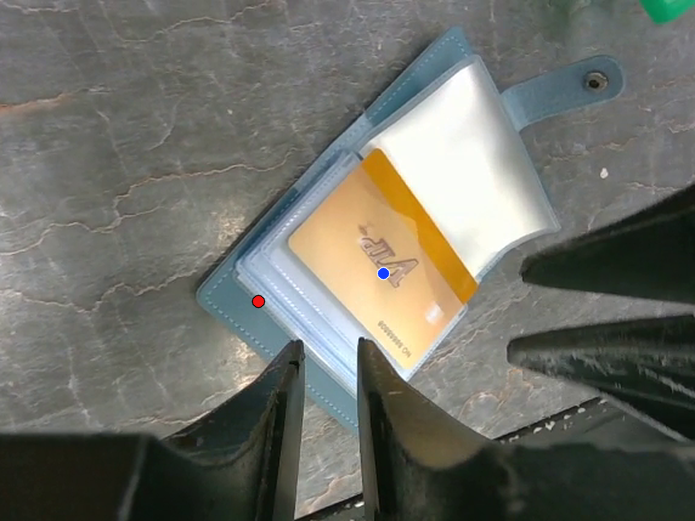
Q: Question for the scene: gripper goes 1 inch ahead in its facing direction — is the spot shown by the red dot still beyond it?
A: Yes
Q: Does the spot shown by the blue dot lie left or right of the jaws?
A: right
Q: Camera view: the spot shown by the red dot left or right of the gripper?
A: left
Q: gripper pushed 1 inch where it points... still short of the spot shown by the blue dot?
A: Yes
